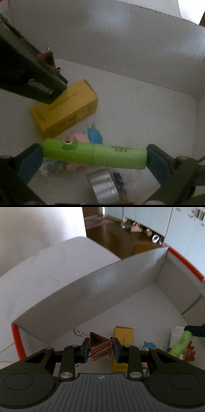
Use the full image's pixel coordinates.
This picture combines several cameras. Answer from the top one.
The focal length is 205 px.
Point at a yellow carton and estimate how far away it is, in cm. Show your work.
Location: (66, 111)
Edges: (36, 125), (94, 91)
Apparent size = √((94 − 36)² + (125 − 91)²) = 67 px
Physical size ≈ 7.0 cm
Depth = focal length × physical size ÷ apparent size = 205 × 7.0 ÷ 67 = 21.4 cm
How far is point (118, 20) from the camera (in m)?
0.207
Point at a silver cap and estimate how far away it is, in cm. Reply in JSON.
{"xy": [101, 185], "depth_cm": 16.4}
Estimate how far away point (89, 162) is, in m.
0.134
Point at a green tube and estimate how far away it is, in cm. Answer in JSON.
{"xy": [93, 153], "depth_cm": 13.3}
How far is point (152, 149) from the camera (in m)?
0.124
